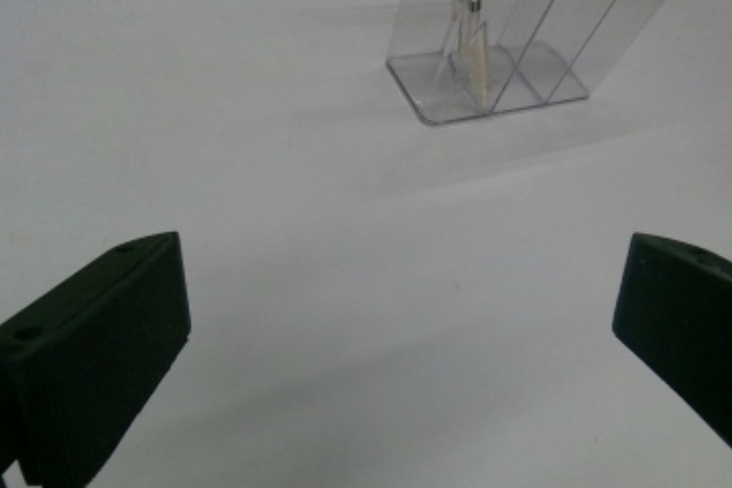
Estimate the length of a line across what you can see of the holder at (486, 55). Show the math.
Physical size ~ 13.5 cm
Opposite edges: (387, 62), (615, 62)
Size in pixels = 615 - 387 = 228 px
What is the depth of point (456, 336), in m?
0.18
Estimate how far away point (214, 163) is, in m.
0.20
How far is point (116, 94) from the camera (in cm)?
21.4
